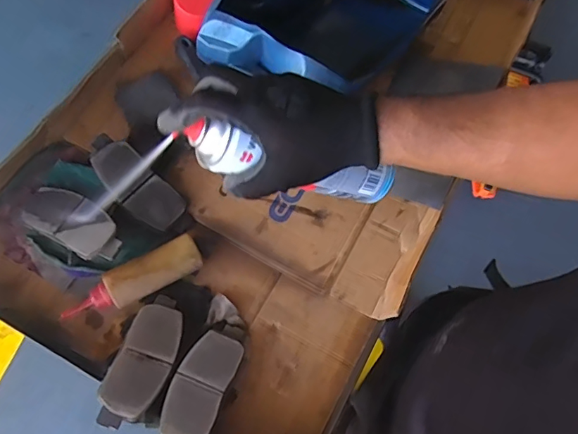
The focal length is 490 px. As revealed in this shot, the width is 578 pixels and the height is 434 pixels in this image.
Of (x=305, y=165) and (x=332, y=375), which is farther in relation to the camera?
(x=332, y=375)

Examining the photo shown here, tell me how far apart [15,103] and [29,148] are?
1.53 m

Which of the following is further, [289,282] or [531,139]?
[289,282]

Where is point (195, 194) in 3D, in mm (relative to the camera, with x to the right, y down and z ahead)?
(-118, -29, 612)

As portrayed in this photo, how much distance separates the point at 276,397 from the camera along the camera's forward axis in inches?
21.31

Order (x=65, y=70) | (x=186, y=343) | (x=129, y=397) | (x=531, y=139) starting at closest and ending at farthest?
(x=531, y=139) → (x=129, y=397) → (x=186, y=343) → (x=65, y=70)

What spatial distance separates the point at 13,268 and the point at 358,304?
0.40m

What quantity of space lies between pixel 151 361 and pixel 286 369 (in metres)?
0.15

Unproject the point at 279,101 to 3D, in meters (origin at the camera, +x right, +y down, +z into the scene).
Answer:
(-0.007, -0.088, 0.372)

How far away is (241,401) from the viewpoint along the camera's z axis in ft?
1.75

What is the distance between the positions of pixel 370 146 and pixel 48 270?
407 millimetres

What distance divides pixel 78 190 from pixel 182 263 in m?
0.15

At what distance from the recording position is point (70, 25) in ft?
6.37

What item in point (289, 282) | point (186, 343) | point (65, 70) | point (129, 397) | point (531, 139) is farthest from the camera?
point (65, 70)

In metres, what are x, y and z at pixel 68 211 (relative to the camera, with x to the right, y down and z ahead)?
(-0.253, -0.006, 0.560)

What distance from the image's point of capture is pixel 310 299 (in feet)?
1.92

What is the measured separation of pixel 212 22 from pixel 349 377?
448 mm

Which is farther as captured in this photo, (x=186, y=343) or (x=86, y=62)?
(x=86, y=62)

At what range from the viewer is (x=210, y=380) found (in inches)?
19.92

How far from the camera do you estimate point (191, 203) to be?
2.004ft

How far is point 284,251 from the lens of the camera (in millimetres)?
595

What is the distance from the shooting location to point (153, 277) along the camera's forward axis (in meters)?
0.54

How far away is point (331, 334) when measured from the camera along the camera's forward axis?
1.873ft
